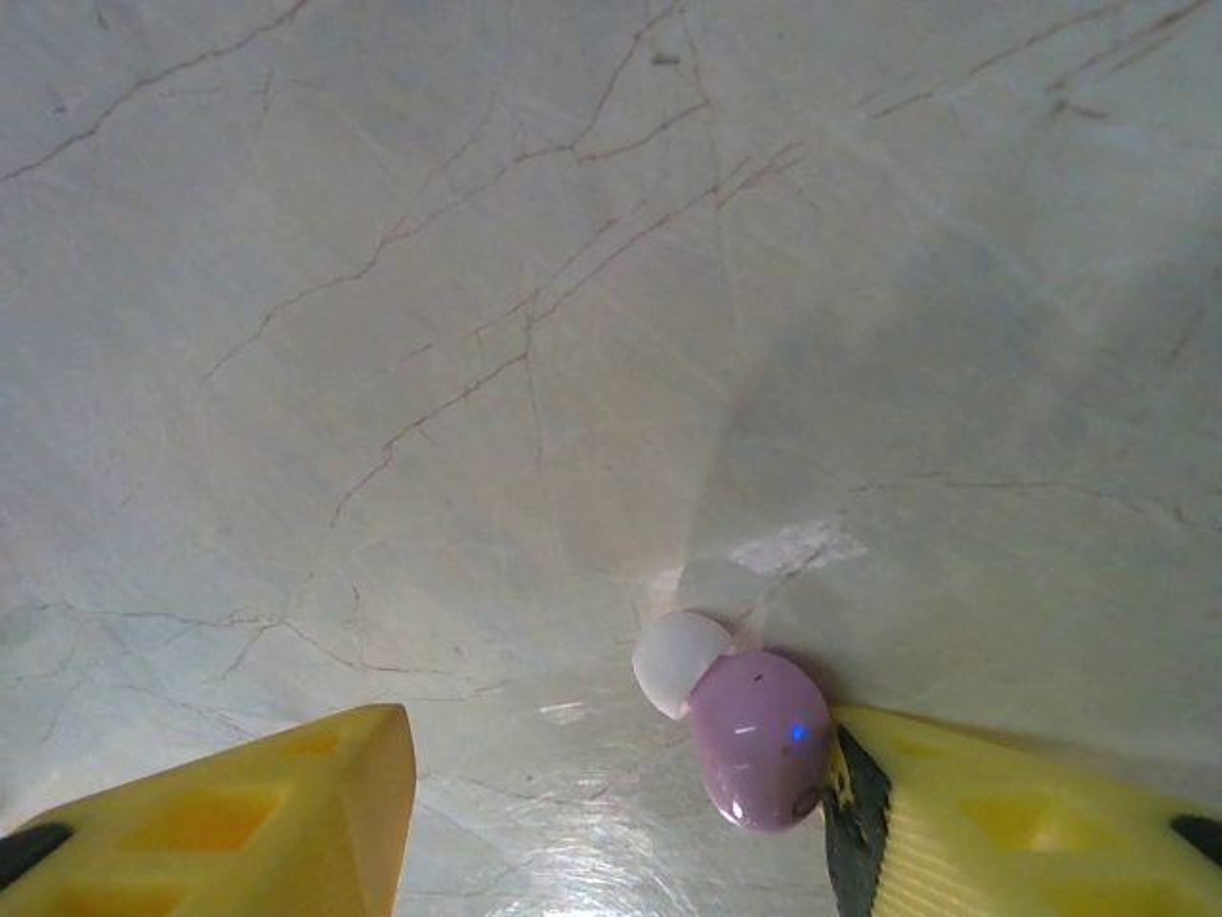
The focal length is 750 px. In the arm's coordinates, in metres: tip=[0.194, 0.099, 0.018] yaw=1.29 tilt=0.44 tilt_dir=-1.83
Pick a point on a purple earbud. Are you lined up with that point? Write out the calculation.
Purple earbud: at (760, 721)
Spot straight below the gripper: (646, 689)
Error right in the image ~ 0.018 m
Error up in the image ~ 0.013 m (as if seen from straight overhead; perspective puts the point's pixel below the landing spot)
Image right, in the arm's axes = (cos(yaw), sin(yaw)) = (cos(1.29), sin(1.29)) = (0.277, 0.961)
Image up, in the arm's axes = (-sin(yaw), cos(yaw)) = (-0.961, 0.277)
Move = error right * image right + error up * image up = 0.018 * (0.277, 0.961) + 0.013 * (-0.961, 0.277) = (-0.008, 0.021) m
Goal = tip + move = (0.194, 0.099) + (-0.008, 0.021) = (0.186, 0.120) m
Length of the move = sqrt((-0.008)**2 + 0.021**2) = 0.022 m
Lined up (within 0.02 m)? 0.022 >= 0.02, so no
